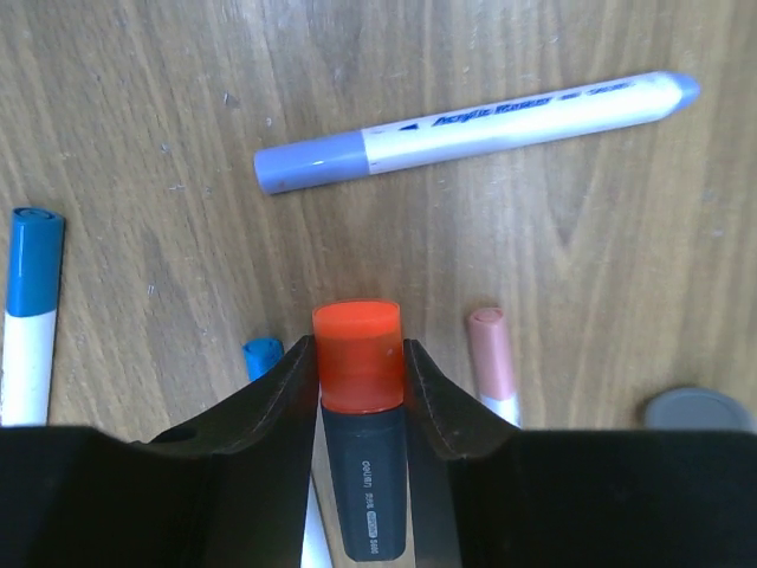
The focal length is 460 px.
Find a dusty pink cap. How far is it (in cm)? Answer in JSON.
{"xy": [487, 328], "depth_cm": 15.1}
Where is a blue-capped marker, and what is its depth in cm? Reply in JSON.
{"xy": [636, 99], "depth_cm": 12.6}
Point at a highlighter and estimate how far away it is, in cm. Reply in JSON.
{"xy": [358, 334], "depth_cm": 13.0}
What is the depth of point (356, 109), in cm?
13.0
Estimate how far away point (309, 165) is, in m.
0.126
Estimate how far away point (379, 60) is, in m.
0.126
